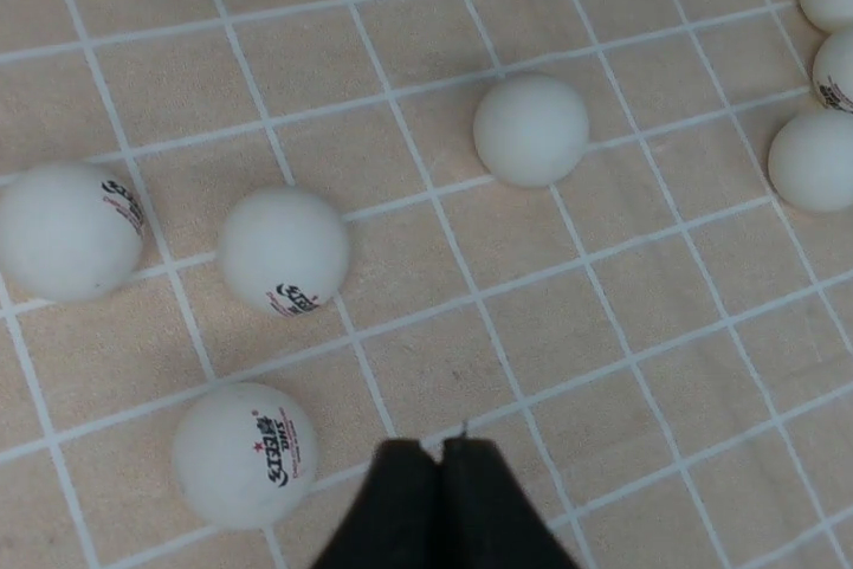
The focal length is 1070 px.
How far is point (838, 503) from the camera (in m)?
0.40
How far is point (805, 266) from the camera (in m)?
0.43
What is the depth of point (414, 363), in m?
0.35
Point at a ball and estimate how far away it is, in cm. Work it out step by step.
Position in the image: (69, 218)
Edges: (4, 192), (131, 271)
Apparent size = sqrt((131 - 4)**2 + (271 - 192)**2) = 150 px
Real size ~ 4.0 cm
Distance from the camera = focal length * real size / apparent size = 1070 * 4.0 / 150 = 28.5 cm
